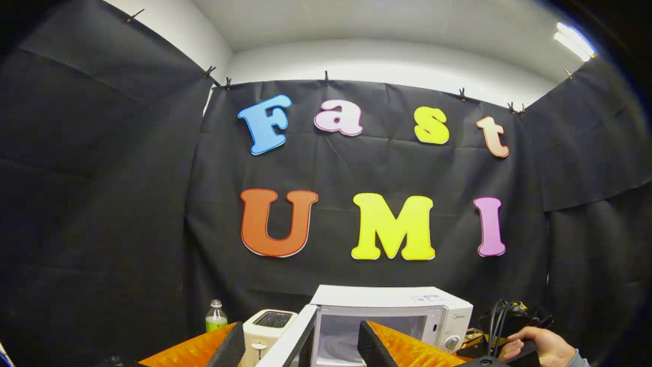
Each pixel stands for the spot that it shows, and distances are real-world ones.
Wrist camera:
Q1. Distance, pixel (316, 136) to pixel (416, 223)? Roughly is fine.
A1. around 61 centimeters

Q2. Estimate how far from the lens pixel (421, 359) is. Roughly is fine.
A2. around 8 centimeters

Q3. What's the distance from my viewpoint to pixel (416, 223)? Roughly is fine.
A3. around 92 centimeters

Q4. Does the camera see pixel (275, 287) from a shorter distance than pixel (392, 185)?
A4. yes

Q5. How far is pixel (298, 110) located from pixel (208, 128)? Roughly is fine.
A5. around 45 centimeters

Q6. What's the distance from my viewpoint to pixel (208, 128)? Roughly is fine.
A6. around 104 centimeters

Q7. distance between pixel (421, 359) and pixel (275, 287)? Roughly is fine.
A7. around 84 centimeters

